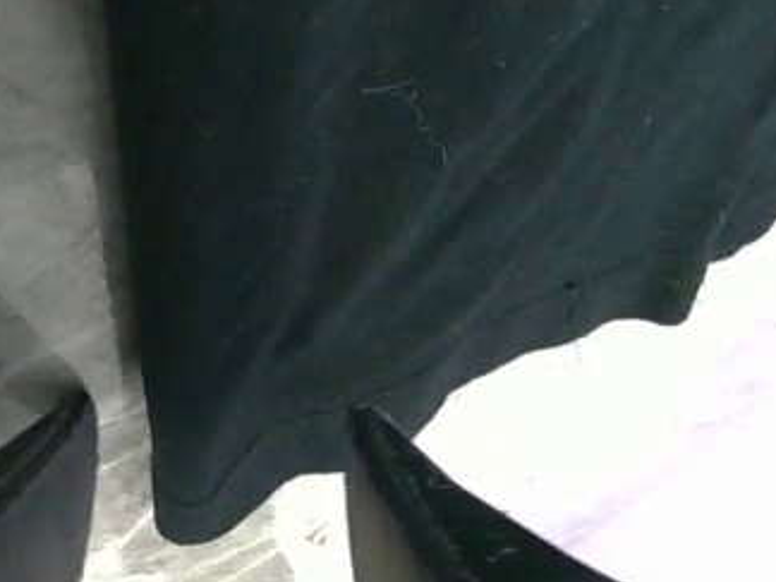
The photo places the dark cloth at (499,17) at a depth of 4.6 inches.
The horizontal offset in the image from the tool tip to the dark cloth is 1.4 inches to the right.
